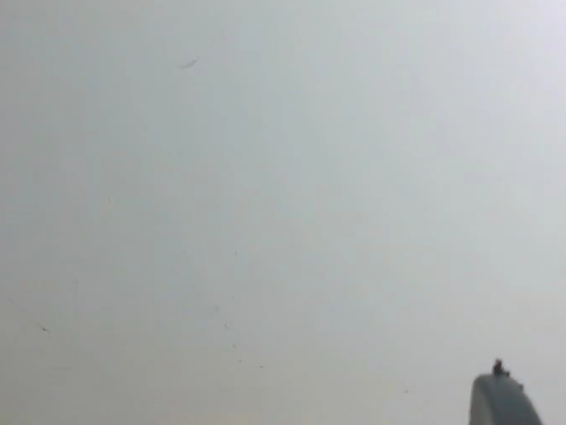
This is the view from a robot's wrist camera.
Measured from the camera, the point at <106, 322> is 79 cm away.
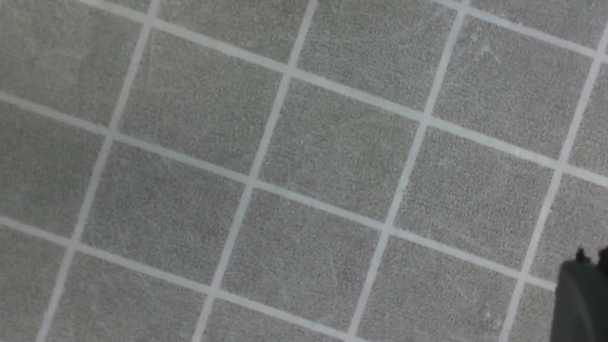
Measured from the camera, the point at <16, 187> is 22 cm away.
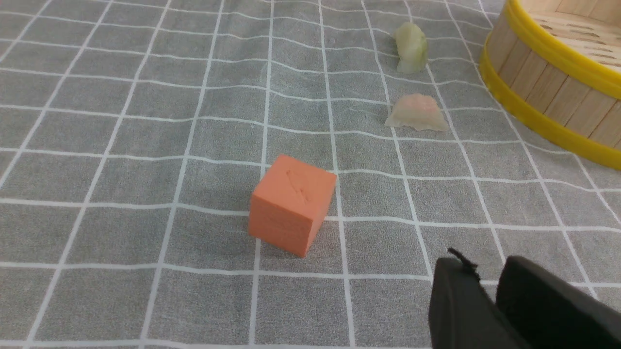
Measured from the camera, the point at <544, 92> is 34 cm away.
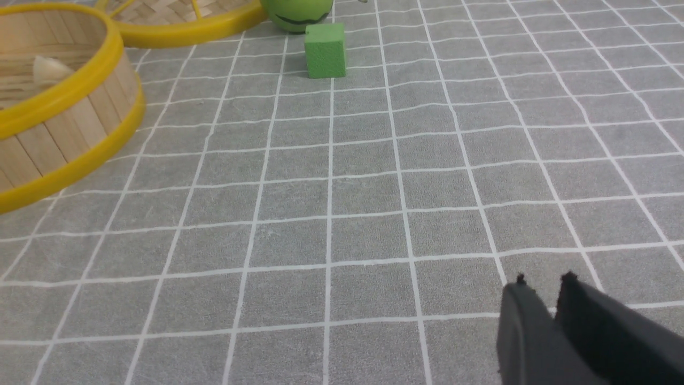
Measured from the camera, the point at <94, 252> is 30 cm away.
